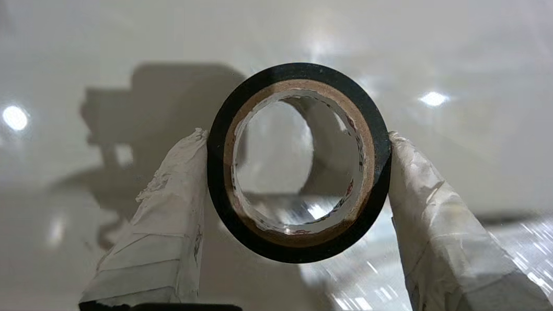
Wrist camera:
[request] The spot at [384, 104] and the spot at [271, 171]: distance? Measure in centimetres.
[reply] 13.3
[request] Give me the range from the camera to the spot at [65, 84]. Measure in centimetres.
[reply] 32.0
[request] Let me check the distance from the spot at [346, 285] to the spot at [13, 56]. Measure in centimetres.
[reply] 40.7
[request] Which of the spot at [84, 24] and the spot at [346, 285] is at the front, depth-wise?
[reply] spot at [84, 24]
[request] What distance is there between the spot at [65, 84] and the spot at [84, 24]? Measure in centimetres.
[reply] 6.0
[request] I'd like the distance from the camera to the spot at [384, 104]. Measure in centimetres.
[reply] 34.3
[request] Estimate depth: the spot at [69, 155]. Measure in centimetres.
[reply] 33.1
